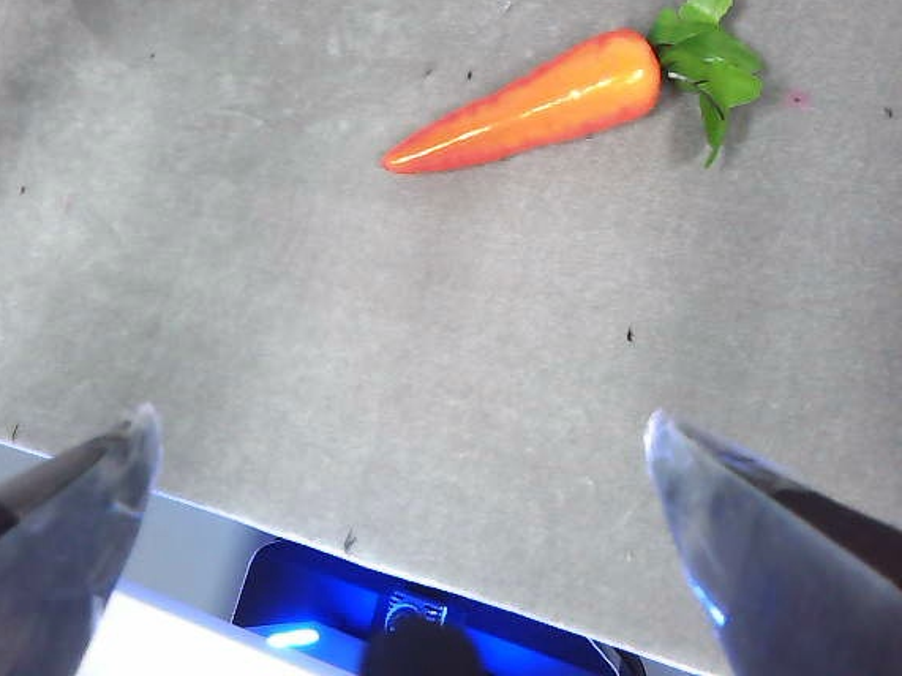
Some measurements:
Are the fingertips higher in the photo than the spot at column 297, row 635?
Yes.

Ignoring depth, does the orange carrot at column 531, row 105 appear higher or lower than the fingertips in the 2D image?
In the 2D image, the orange carrot at column 531, row 105 appears higher than the fingertips.

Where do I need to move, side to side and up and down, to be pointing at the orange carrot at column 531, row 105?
Move 5.9 cm to the right and 3.4 cm up.

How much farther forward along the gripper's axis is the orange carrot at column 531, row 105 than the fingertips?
23.1 cm more.

